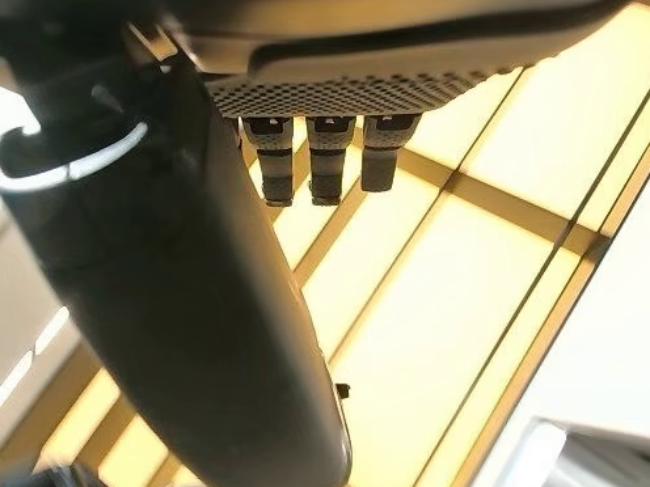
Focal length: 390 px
Estimate depth: pixel (270, 402). I need it in m. Answer in JSON.
Answer:
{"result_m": 0.075}
Would pixel (115, 283) be more than 0.08 m from the camera in this shot? Answer in JSON.
Answer:
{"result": false}
Pixel (233, 138) is less than 0.046 m from camera, true? Answer in JSON.
Answer:
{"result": false}
